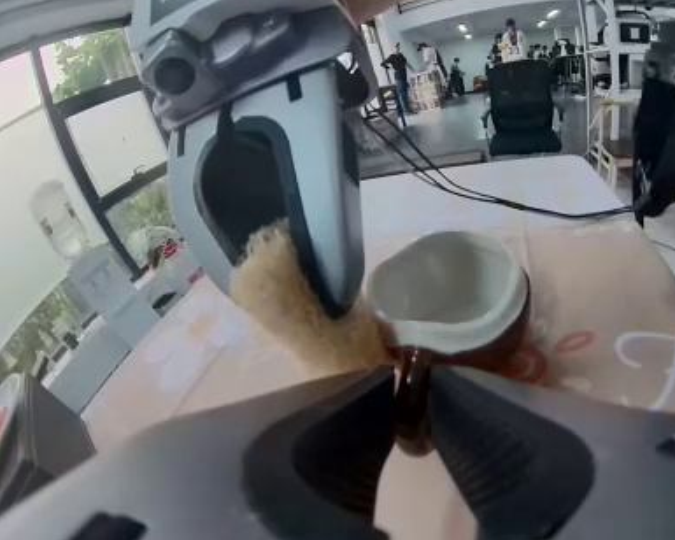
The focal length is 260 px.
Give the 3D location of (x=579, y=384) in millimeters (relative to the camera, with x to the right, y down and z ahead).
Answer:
(137, 75, 110)

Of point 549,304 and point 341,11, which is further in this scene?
point 549,304

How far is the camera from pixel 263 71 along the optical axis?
0.377ft

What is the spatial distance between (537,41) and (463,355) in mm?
5290

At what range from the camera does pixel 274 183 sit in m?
0.147

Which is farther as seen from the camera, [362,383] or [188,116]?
[188,116]

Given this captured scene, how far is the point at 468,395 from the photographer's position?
60mm

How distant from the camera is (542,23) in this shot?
7.388 ft

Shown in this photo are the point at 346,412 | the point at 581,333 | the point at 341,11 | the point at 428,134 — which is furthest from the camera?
the point at 428,134

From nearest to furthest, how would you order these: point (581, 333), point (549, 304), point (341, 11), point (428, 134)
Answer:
point (341, 11)
point (581, 333)
point (549, 304)
point (428, 134)

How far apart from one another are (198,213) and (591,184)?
1.389ft

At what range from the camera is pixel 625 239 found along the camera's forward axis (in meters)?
0.155

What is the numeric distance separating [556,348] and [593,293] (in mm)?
62

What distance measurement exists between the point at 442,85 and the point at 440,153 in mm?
2058

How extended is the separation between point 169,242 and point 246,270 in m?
2.535

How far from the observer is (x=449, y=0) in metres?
2.791

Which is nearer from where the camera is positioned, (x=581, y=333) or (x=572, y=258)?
(x=581, y=333)

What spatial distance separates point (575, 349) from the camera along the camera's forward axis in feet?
0.411

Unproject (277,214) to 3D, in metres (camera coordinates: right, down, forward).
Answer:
(-0.034, -0.031, 0.151)

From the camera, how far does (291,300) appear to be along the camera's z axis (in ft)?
0.381

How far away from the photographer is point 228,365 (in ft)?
0.856

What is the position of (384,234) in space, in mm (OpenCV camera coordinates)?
(60, -47, 338)

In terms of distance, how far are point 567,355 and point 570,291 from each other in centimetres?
6.0
